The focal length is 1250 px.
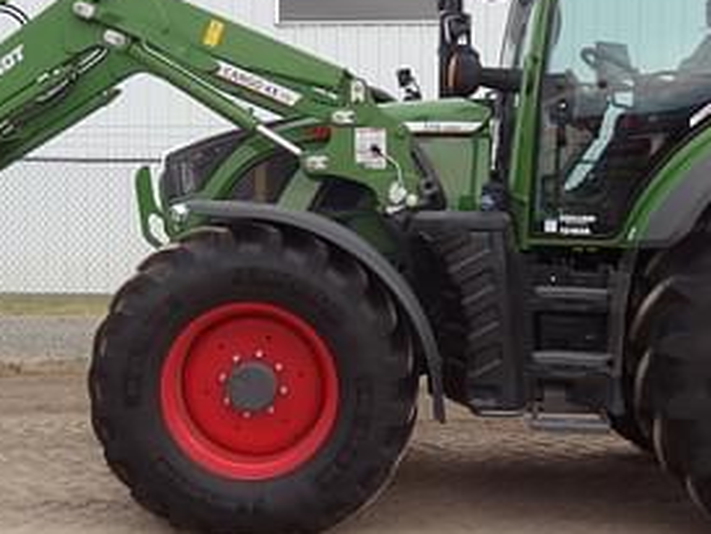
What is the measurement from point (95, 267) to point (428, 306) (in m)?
10.5

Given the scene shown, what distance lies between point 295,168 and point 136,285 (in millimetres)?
1169

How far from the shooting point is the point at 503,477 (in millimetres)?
6205

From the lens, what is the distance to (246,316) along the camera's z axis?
4955mm

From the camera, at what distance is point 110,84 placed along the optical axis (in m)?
5.77

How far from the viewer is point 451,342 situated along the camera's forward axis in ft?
17.6

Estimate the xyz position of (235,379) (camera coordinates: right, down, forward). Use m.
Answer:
(-0.48, 0.44, 4.94)

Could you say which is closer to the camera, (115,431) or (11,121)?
(115,431)

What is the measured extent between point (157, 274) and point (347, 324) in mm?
767

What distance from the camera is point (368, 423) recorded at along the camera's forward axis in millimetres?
4828

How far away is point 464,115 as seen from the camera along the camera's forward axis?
18.7 feet

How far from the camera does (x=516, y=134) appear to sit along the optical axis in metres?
5.32

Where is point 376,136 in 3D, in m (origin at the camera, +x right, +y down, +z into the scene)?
(0.09, -0.57, 5.50)

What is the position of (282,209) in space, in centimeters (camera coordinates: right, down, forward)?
(-30, -23, 506)

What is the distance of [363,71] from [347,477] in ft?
36.0

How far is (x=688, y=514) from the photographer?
558cm

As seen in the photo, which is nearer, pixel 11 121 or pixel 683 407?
pixel 683 407

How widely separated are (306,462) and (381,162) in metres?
1.39

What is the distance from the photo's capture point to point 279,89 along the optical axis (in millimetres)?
5632

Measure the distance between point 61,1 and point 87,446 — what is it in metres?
2.49
